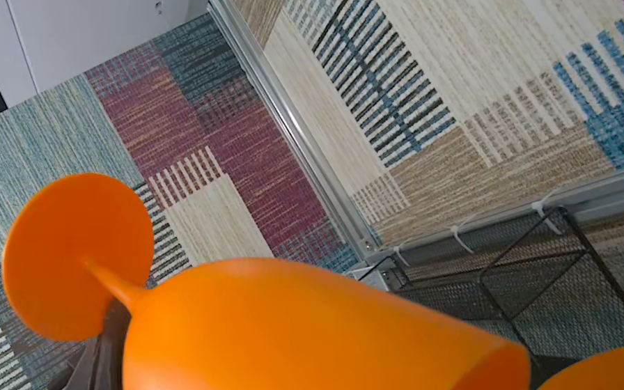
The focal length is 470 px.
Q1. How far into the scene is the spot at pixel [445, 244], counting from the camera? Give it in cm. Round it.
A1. 71

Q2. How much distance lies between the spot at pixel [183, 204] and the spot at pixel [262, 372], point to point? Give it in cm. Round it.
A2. 77

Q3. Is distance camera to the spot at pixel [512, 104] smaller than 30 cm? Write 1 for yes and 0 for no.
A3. 0

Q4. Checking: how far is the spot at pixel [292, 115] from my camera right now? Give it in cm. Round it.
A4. 92

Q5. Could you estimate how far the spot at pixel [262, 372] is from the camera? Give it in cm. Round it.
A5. 8

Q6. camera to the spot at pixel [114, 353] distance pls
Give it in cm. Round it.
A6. 22

